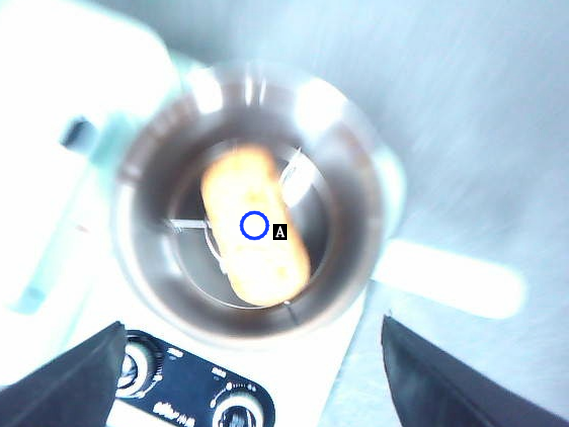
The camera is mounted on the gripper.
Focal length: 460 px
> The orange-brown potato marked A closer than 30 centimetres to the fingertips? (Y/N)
Y
